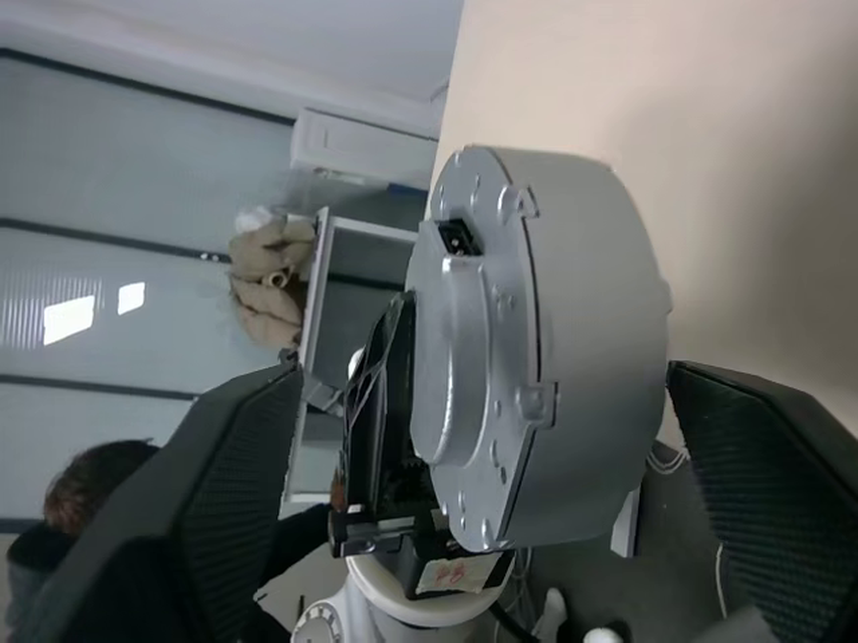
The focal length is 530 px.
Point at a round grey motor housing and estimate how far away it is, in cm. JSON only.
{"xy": [540, 344], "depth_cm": 7.9}
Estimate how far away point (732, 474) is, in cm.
8.0
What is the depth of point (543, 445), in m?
0.08
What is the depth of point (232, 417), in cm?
7.1
